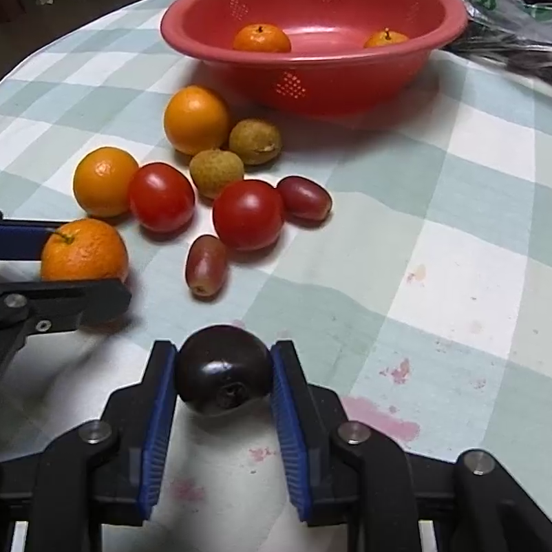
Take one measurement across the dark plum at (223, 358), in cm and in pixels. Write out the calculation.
Real size ≈ 2.5 cm
Edges: (223, 325), (223, 411)
Size in the image = 411 − 325 = 86 px
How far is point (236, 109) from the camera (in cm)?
26.0
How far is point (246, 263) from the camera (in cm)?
18.4
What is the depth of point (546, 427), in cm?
11.0
